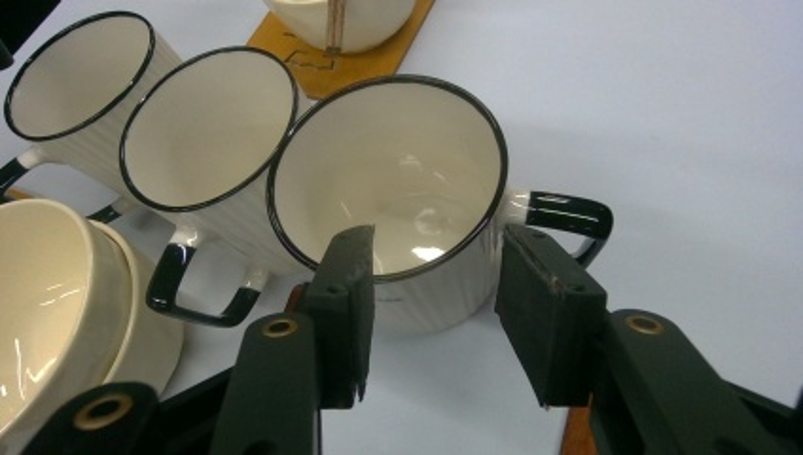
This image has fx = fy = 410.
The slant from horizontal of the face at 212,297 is 0°.
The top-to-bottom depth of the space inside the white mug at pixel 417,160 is 89 millimeters.
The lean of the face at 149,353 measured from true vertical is 13°.
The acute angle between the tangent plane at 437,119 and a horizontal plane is 85°.
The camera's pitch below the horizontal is 63°.
